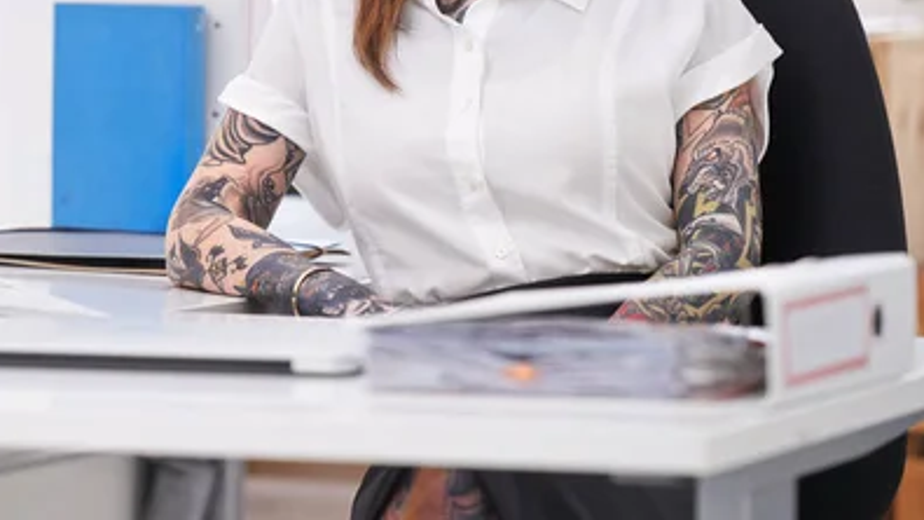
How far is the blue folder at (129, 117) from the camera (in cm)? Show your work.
Edges: (129, 4), (129, 231)
True span: about 23.6 cm
Span in the image = 231 - 4 = 227 px
Focal length: about 3390 px
Depth = focal length * true span / span in the image = 3390 * 23.6 / 227 = 352.4 cm
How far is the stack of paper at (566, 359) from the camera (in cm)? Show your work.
Edges: (366, 351), (766, 364)
True span: about 26.7 cm
Span in the image = sqrt((766 - 366)^2 + (364 - 351)^2) = 400 px
Depth = focal length * true span / span in the image = 3390 * 26.7 / 400 = 226.3 cm
